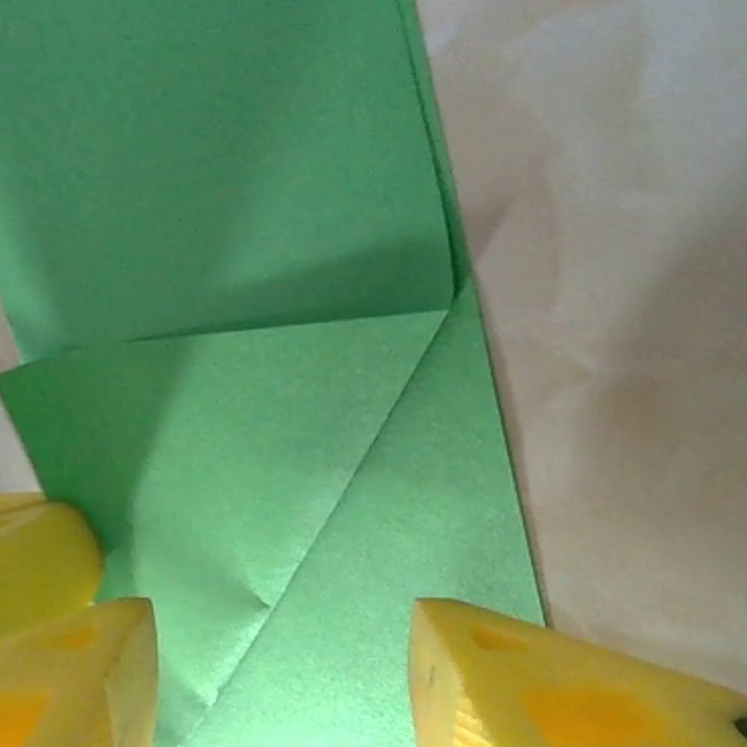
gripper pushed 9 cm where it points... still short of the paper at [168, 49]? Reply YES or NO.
NO
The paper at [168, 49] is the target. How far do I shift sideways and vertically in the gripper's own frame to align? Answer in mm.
left by 15 mm / up by 62 mm
